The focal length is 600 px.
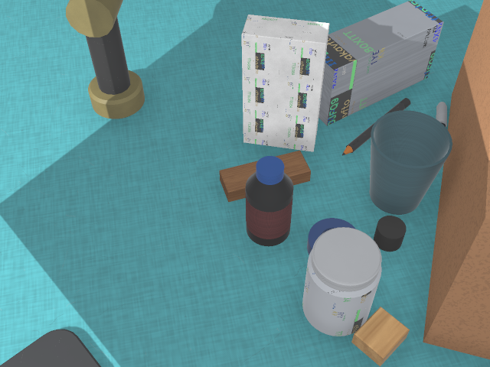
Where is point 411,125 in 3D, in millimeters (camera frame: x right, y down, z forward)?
(198, -70, 717)

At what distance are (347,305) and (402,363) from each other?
0.100 metres

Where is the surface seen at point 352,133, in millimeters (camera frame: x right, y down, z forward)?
(148, -69, 827)

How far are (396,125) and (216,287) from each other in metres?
0.285

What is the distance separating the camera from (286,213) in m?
0.675

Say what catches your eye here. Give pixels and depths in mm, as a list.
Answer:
- block [380, 336]: 613 mm
- box [282, 80]: 721 mm

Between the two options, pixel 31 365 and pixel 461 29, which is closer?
pixel 31 365

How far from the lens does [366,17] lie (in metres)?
0.997

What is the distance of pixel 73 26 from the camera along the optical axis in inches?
28.95

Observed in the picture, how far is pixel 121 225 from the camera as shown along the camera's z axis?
732mm

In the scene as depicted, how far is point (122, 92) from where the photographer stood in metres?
0.833

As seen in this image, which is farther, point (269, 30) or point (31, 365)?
point (269, 30)

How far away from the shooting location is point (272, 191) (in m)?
0.645

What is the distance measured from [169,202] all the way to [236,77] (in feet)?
0.819

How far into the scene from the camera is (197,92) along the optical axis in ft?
2.900

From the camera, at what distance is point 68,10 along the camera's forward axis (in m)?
0.718

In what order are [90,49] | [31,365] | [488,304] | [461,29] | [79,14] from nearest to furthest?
1. [488,304]
2. [31,365]
3. [79,14]
4. [90,49]
5. [461,29]

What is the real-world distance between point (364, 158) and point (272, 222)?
194 mm
